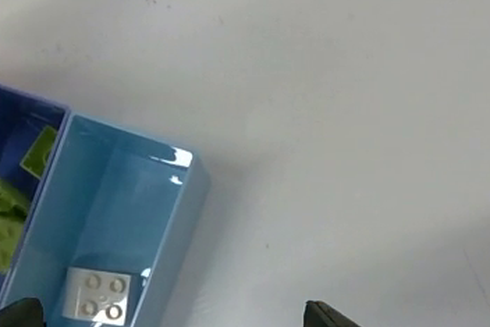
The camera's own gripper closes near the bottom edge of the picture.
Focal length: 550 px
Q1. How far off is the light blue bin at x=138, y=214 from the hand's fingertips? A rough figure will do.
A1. 21 centimeters

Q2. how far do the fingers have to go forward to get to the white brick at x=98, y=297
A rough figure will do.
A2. 11 centimeters

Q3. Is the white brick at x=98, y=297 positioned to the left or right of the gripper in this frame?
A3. left

